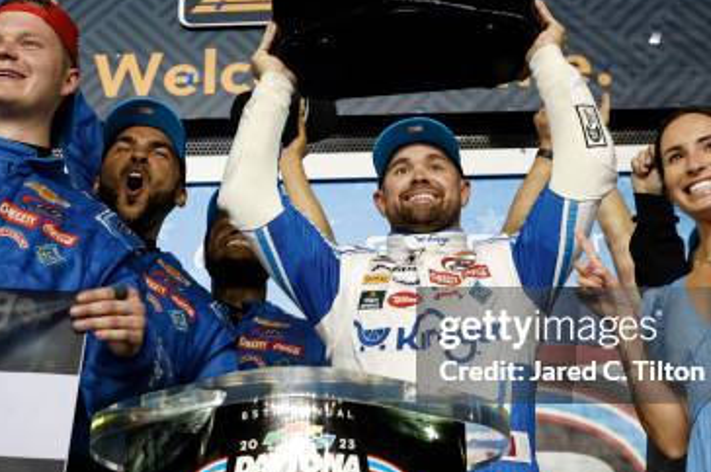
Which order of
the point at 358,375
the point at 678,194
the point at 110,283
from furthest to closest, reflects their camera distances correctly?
the point at 678,194 → the point at 110,283 → the point at 358,375

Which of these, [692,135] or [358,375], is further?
[692,135]

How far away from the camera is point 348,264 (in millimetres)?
2574

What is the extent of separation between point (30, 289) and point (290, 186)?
54.7 inches

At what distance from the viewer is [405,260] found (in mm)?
2578

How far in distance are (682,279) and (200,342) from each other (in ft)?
3.74

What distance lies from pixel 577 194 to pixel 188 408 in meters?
1.29

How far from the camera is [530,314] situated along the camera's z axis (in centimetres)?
214

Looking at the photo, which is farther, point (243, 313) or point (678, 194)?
point (243, 313)

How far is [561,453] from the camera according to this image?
3.11 m

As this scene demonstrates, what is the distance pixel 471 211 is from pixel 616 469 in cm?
118

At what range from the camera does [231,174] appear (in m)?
2.40

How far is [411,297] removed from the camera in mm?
2469

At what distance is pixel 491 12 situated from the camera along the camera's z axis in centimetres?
229

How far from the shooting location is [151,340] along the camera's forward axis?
1.83m

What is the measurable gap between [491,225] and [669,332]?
1924mm

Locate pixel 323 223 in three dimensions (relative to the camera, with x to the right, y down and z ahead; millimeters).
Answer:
(-92, -36, 3028)

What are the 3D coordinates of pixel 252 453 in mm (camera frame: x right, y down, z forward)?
(-120, 255, 1249)

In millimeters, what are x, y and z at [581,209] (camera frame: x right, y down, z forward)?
(494, -58, 2355)

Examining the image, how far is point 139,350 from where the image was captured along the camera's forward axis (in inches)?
70.6

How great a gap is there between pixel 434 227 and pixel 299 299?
0.43 metres

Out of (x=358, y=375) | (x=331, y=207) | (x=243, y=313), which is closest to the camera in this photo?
(x=358, y=375)

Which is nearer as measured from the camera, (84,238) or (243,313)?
(84,238)
